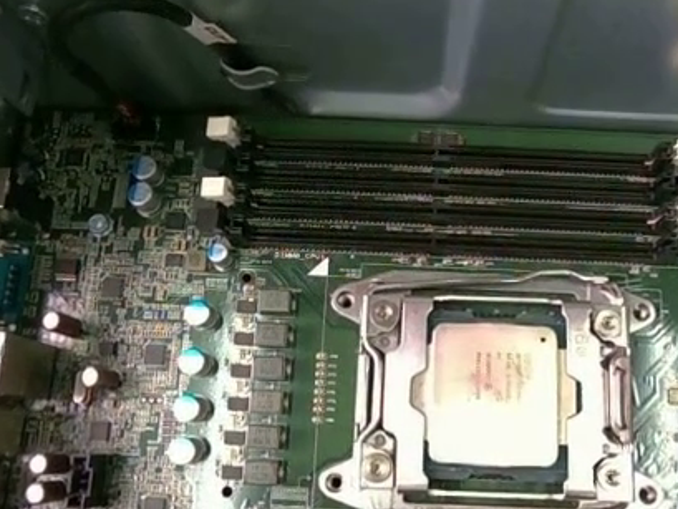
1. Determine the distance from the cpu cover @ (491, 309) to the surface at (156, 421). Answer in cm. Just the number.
10.9
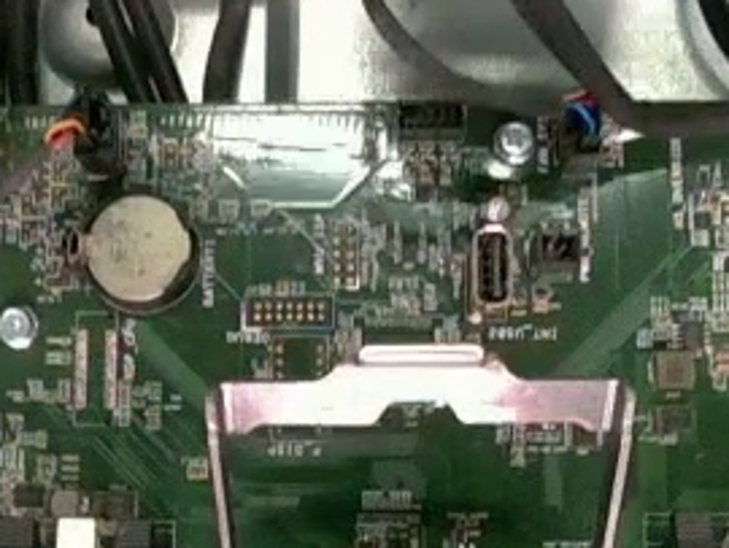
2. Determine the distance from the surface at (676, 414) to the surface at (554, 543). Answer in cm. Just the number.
3.3
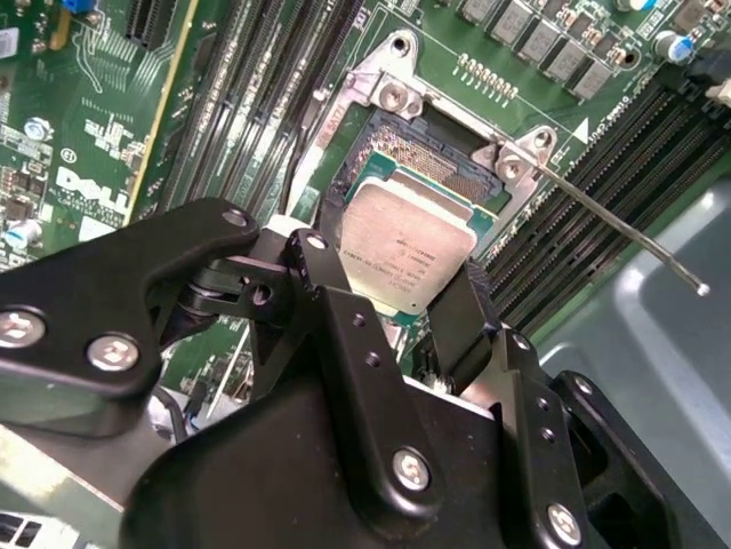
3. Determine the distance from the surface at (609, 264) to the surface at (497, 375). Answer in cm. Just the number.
9.7
